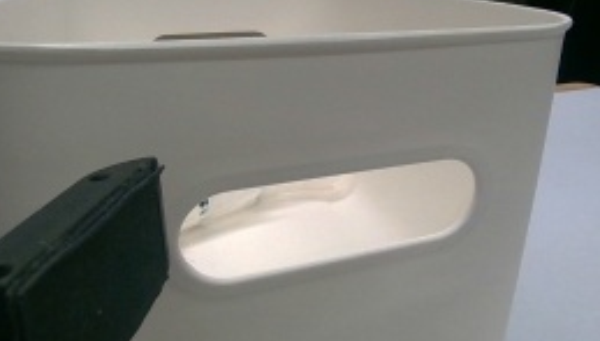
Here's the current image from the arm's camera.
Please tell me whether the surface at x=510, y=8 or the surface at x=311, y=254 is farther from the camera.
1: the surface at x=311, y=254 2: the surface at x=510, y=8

1

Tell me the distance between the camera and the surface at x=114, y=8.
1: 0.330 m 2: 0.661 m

1

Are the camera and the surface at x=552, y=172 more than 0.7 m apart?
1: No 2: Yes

1

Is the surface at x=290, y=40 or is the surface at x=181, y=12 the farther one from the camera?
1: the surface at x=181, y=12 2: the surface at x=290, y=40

1

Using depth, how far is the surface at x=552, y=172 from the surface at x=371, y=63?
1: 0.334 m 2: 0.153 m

1

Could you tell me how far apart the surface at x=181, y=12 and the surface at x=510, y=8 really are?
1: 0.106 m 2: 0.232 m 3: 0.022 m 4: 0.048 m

2

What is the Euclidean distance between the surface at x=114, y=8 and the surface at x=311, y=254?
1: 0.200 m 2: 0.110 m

1

